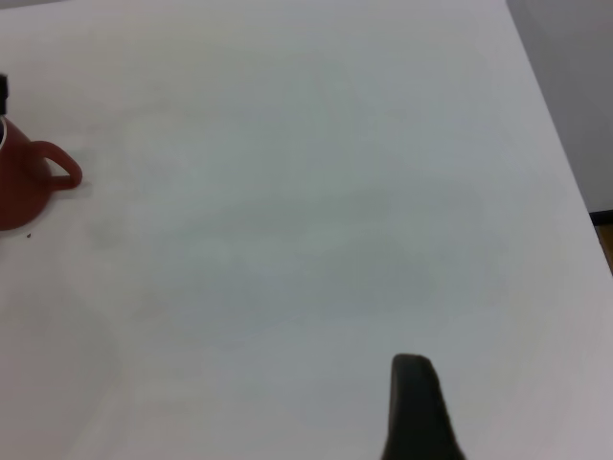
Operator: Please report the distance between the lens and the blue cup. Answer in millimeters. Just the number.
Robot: No blue cup in view
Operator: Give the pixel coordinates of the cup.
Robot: [20, 187]
